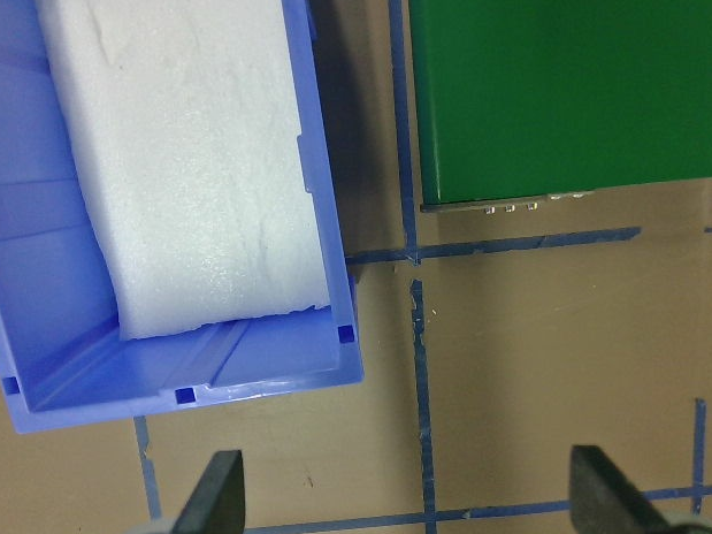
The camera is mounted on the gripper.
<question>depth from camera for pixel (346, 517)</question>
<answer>46.9 cm</answer>
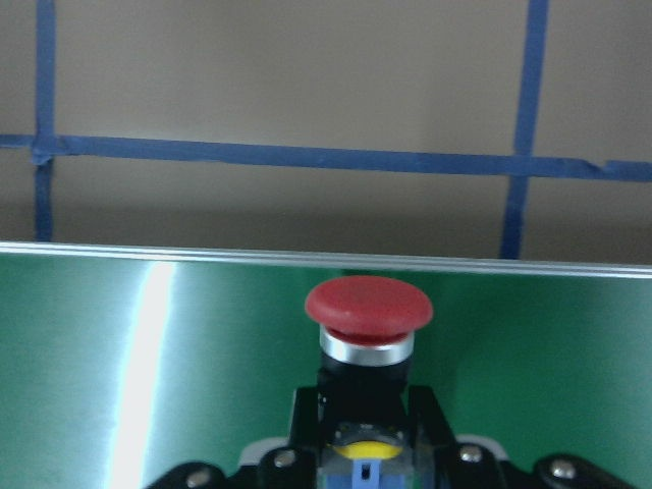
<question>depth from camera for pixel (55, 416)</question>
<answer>19.1 cm</answer>
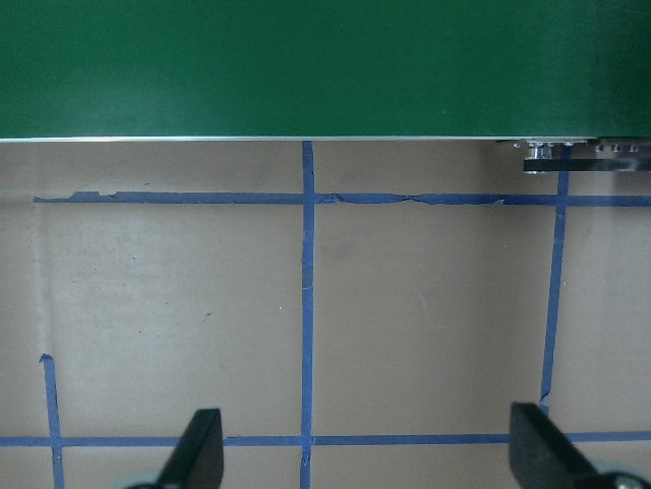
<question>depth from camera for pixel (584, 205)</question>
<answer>45.2 cm</answer>
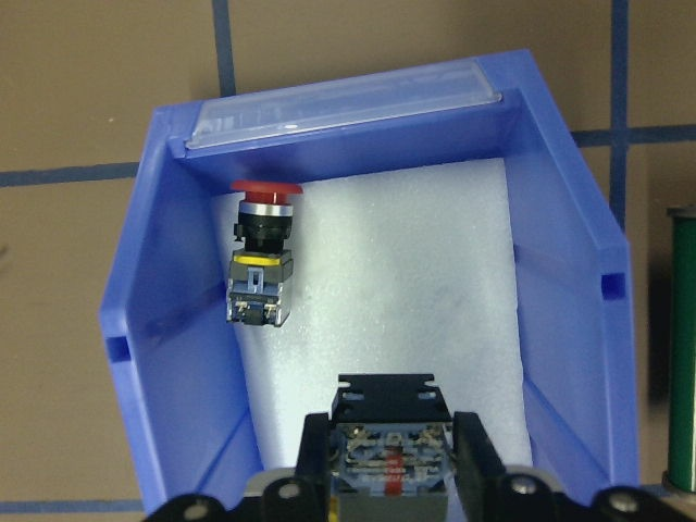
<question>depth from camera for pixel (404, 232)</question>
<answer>29.8 cm</answer>
